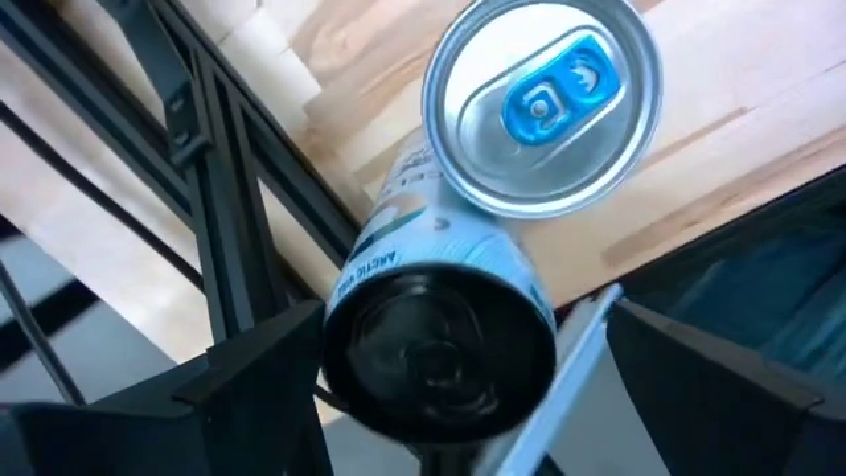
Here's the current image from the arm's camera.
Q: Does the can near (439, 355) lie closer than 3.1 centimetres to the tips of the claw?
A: Yes
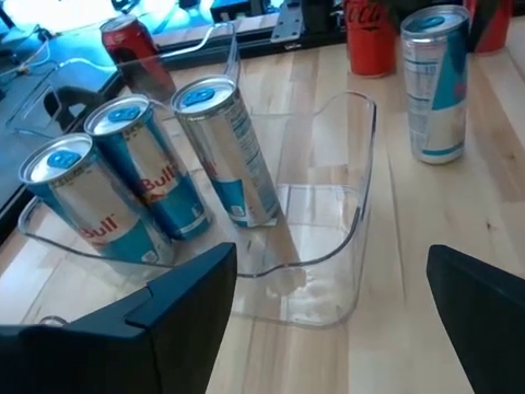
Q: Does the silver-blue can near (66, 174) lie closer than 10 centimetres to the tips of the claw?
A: No
